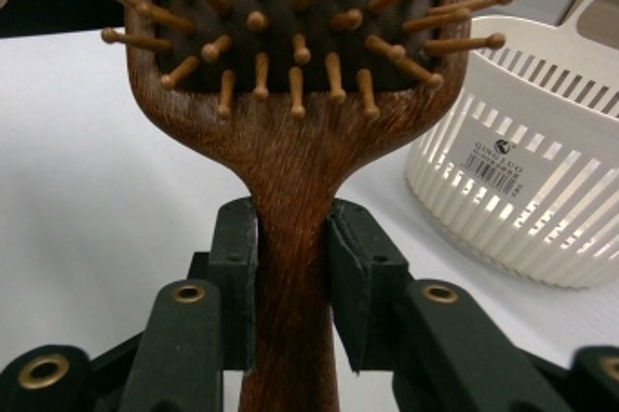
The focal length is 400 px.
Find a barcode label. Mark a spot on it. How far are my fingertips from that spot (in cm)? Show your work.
Where the fingertips would meet: at (286, 229), depth: about 11.2 cm
Barcode label: at (498, 156), depth: about 20.3 cm
Forward = object depth - fingertip depth = 20.3 - 11.2 = 9.1 cm
Right of the fingertips: about 11.7 cm
Down from the fingertips: about -3.2 cm
Distance = sqrt(forward^2 + right^2 + down^2) = sqrt(9.1^2 + 11.7^2 + (-3.2)^2) = 15.2 cm
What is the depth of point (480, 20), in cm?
25.5
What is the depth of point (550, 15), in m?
1.131
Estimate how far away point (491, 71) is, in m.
0.194
